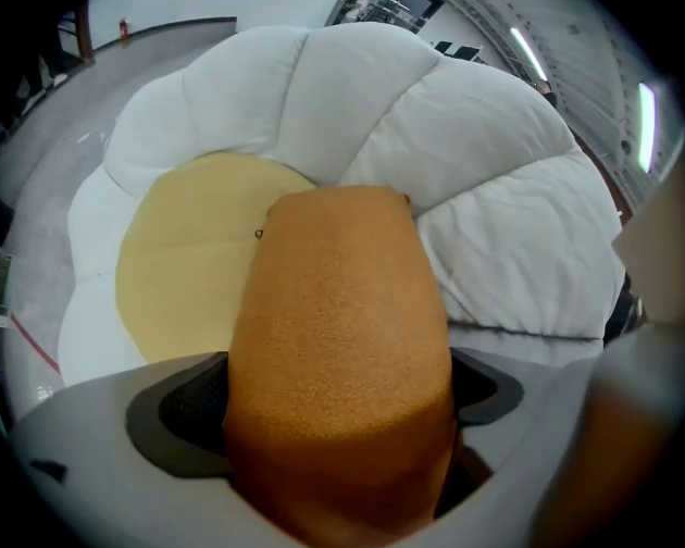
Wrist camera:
Tell me which of the point at [215, 200] and the point at [216, 345] is more distant from the lens.
The point at [215, 200].
Tell me which of the point at [383, 161] and the point at [477, 244] is more distant from the lens.
The point at [383, 161].
Is the gap between the camera and the point at [358, 144] smaller than 11 centimetres? Reply YES or NO.
NO.
Measure the straight-line distance from the point at [215, 200] to the point at [358, 144].
21.9 centimetres.
Range to the point at [257, 210]?
19.8 centimetres.
